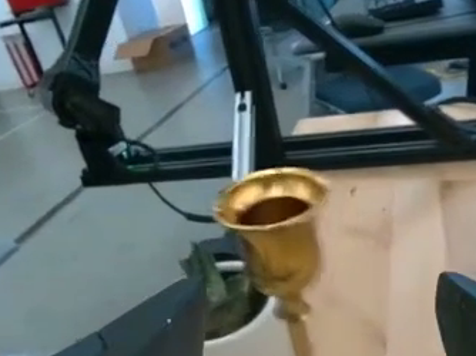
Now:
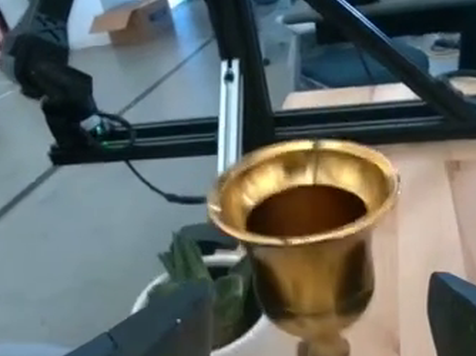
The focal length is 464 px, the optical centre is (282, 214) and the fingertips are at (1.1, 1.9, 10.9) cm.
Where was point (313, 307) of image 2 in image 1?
[279, 271]
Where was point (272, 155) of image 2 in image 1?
[253, 177]
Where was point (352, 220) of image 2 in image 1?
[301, 213]
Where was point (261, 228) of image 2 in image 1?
[248, 222]
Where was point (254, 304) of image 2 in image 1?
[258, 298]
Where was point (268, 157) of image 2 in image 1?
[250, 178]
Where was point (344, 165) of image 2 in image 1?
[298, 183]
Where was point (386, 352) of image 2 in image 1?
[375, 347]
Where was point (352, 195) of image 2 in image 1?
[304, 201]
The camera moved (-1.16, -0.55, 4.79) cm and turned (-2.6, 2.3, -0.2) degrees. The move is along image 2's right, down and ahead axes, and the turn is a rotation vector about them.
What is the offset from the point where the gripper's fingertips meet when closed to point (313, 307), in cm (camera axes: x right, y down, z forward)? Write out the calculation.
Same point in image 1: (279, 271)
Lens distortion: small
Corrected for the turn = (279, 271) rotated by (2.6, -2.3, 0.2) degrees = (260, 250)
Shift in y = 250 - 307 = -57 px
Pixels from centre = 250 - 214 = 36 px
Depth = (focal length * move down - pixels from centre * move ahead) / shift = (464 * (-0.55) - 36 * 4.79) / (-57) = (-255.2 - 172.44) / (-57) = -427.64 / (-57) = 7.5 cm
Right of the camera = (x - centre x) * depth / focal length = (313 - 282) * 7.5 / 464 = 0.5 cm
Down from the camera = (y - centre y) * depth / focal length = (307 - 214) * 7.5 / 464 = 1.5 cm
From the fingertips = (right, down, depth) - fingertips = (0.5, 1.5, 7.5) - (1.1, 1.9, 10.9) = (-0.6, -0.4, -3.4) cm
Between the fingers? maybe
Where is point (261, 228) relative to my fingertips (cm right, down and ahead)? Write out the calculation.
Same point in image 1: (248, 222)
Lens distortion: small
Corrected for the turn = (248, 222) rotated by (2.6, -2.3, 0.2) degrees = (229, 201)
Shift in x = 229 - 261 = -32 px
Pixels from centre = 229 - 282 = -53 px
Depth = (focal length * move right - pixels from centre * move ahead) / shift = (464 * (-1.16) - (-53) * 4.79) / (-32) = (-538.24 - (-253.87)) / (-32) = -284.37 / (-32) = 8.9 cm
Right of the camera = (x - centre x) * depth / focal length = (261 - 282) * 8.9 / 464 = -0.4 cm
Down from the camera = (y - centre y) * depth / focal length = (228 - 214) * 8.9 / 464 = 0.3 cm
From the fingertips = (right, down, depth) - fingertips = (-0.4, 0.3, 8.9) - (1.1, 1.9, 10.9) = (-1.5, -1.6, -2.0) cm
Between the fingers? no
